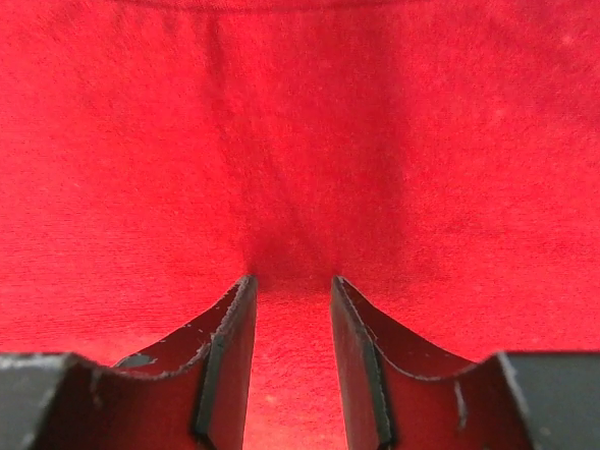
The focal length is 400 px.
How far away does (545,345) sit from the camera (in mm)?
158

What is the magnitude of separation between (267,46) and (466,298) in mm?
112

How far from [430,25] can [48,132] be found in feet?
0.414

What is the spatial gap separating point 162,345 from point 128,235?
72mm

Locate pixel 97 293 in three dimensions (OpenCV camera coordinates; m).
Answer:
(-0.080, 0.027, 0.155)

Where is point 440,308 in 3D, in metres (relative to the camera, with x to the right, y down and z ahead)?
(0.053, 0.032, 0.150)

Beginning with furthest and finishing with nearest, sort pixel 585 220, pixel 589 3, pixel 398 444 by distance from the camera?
pixel 585 220, pixel 589 3, pixel 398 444

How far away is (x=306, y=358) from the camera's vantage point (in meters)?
0.161

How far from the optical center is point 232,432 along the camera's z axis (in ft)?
0.327

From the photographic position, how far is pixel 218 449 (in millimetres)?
81

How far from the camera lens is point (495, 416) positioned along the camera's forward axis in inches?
1.42

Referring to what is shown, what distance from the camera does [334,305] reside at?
140 mm

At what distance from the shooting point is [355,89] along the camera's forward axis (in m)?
0.123

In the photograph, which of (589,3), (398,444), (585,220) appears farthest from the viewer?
(585,220)

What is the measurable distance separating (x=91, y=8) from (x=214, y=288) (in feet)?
0.322

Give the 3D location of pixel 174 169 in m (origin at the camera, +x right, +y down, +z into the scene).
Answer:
(-0.042, -0.019, 0.134)

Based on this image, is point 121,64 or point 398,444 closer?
point 398,444

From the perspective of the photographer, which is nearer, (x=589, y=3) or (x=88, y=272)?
(x=589, y=3)

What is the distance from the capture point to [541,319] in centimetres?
15.3

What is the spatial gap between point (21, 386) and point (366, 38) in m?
0.118

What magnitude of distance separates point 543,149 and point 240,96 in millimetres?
98

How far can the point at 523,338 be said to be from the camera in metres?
0.156
